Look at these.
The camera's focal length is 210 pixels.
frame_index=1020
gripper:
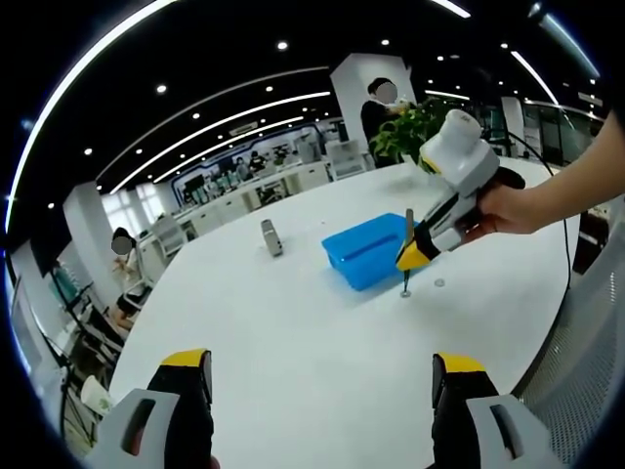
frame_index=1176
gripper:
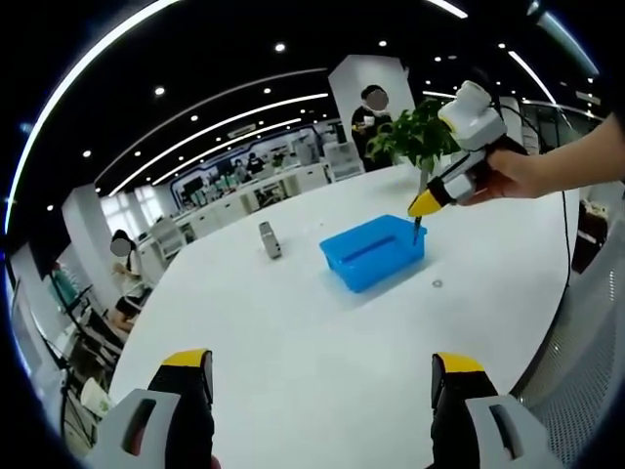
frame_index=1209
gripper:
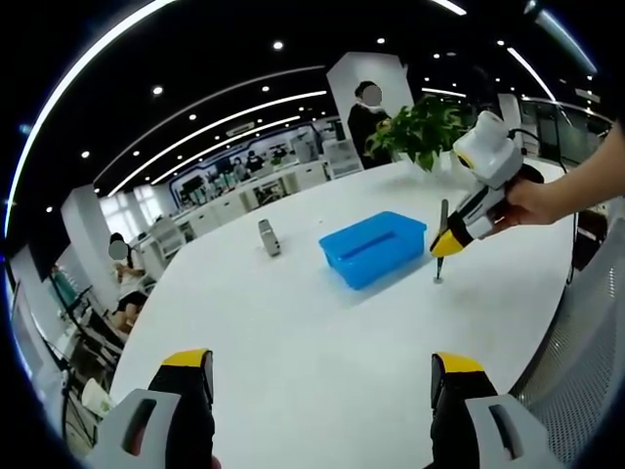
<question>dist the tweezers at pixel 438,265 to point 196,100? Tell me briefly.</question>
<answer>About 406.8 cm, straight-line.</answer>
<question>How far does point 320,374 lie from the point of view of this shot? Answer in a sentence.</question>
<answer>That's 20.9 cm.</answer>
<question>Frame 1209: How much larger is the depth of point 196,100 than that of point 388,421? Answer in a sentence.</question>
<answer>My estimate is 212.8 cm.</answer>
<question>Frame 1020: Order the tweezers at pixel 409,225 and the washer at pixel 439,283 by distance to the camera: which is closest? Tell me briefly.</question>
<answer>The tweezers.</answer>
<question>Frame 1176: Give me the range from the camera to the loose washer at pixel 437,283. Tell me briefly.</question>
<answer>Roughly 27.9 cm from the viewpoint.</answer>
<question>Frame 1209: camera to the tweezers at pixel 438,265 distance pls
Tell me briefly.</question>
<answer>Looks like 27.0 cm.</answer>
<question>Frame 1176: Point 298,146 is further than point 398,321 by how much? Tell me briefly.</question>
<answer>287.9 cm, approximately.</answer>
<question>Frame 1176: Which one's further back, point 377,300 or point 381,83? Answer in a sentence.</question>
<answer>My answer is point 381,83.</answer>
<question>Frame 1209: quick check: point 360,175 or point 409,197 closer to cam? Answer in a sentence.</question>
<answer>Point 409,197 is the nearer one.</answer>
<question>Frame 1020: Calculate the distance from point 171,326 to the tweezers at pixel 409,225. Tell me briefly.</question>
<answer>Close to 50.9 cm.</answer>
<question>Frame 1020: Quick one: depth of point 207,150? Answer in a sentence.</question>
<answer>The camera is 462.7 cm from point 207,150.</answer>
